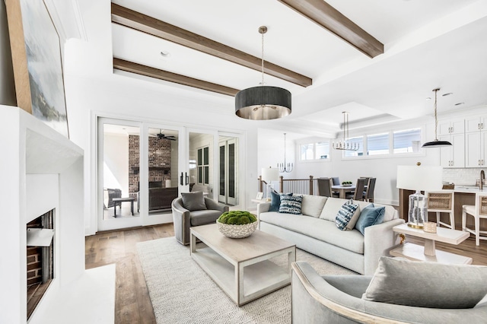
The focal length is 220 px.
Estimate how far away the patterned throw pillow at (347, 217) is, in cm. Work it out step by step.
Endpoints: (353, 200), (340, 230)
Actual size ≈ 40.7 cm
Size in pixels = √((353 - 340)² + (230 - 200)²) = 33 px
Distance = focal length · actual size / size in pixels = 220 · 40.7 / 33 = 271.3 cm
